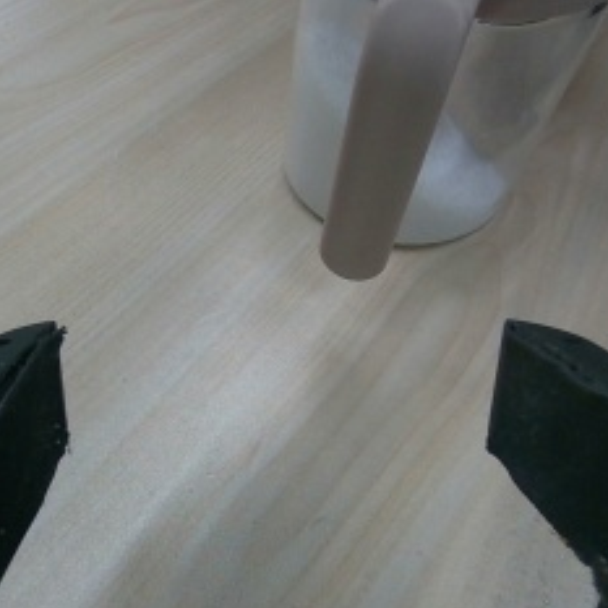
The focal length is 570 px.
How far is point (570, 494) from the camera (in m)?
0.076
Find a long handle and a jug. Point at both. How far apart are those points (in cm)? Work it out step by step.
Long handle: at (416, 32), depth ≈ 10.5 cm
Jug: at (431, 76), depth ≈ 10.9 cm
Offset across the image ≈ 0.8 cm
Depth offset = 10.9 - 10.5 = 0.4 cm
Straight-line distance = √(offset across the image² + depth offset²) = √(0.8² + 0.4²) = 0.9 cm
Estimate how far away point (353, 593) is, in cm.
12.8
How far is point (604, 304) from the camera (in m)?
0.176
